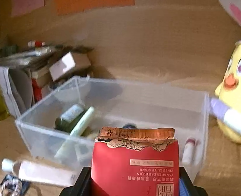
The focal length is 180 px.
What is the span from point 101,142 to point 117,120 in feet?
0.777

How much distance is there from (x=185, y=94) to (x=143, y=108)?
0.084 m

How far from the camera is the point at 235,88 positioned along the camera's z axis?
0.225 metres

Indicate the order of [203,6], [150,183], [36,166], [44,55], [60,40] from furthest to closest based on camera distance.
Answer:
[60,40] → [44,55] → [203,6] → [36,166] → [150,183]

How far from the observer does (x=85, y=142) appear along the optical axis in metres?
0.193

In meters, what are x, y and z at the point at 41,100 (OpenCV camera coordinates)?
(-0.134, 0.001, 0.289)

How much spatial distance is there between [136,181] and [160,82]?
332 mm

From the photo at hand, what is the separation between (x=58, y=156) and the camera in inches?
9.54

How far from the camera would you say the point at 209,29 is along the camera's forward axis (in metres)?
0.312

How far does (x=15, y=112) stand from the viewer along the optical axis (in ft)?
1.289

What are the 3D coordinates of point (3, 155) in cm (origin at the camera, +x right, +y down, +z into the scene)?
(-23.1, 10.1, 28.8)

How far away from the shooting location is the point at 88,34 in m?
0.415

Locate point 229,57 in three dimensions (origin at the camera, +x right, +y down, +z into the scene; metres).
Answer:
(0.219, -0.092, 0.320)

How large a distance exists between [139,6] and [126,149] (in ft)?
1.075

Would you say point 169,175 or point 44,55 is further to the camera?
point 44,55

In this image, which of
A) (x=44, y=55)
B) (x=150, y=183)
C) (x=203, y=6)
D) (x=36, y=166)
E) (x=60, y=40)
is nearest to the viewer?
(x=150, y=183)

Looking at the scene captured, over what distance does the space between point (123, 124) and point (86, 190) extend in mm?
246

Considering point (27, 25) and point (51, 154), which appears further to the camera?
point (27, 25)

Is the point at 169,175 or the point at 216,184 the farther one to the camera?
the point at 216,184

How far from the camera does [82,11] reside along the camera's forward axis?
39.1 cm

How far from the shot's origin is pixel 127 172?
9.9cm

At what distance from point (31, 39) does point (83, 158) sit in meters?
0.423

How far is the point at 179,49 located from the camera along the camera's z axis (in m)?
0.358
